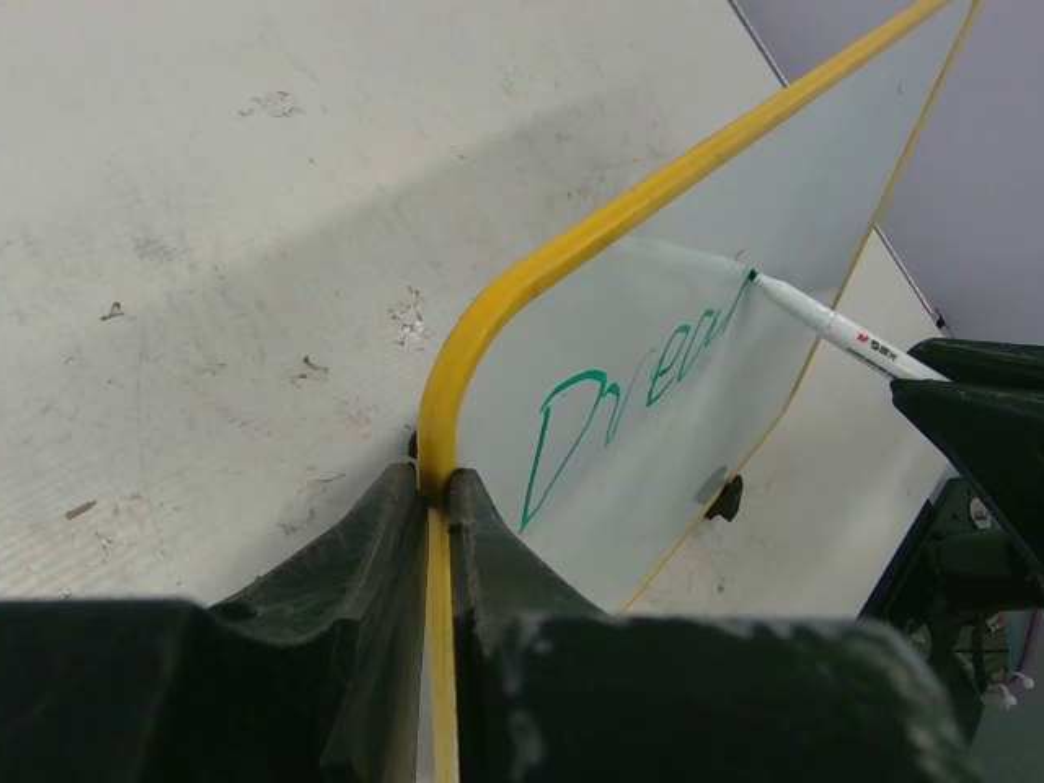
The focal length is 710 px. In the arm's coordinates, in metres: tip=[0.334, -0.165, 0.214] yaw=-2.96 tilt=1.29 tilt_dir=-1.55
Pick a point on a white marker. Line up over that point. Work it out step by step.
White marker: at (840, 330)
Spot straight below the gripper: (233, 579)
Gap right in the picture ~ 0.157 m
Gap up in the picture ~ 0.074 m
Picture right, in the arm's axes = (cos(yaw), sin(yaw)) = (cos(-2.96), sin(-2.96)) = (-0.984, -0.181)
Picture up, in the arm's axes = (-sin(yaw), cos(yaw)) = (0.181, -0.984)
Move = gap right * picture right + gap up * picture up = 0.157 * (-0.984, -0.181) + 0.074 * (0.181, -0.984) = (-0.141, -0.101) m
New position = tip + move = (0.334, -0.165) + (-0.141, -0.101) = (0.193, -0.266) m
Length of the move = sqrt((-0.141)**2 + (-0.101)**2) = 0.173 m
Lined up to begin with (within 0.02 m)? 0.173 >= 0.02, so no
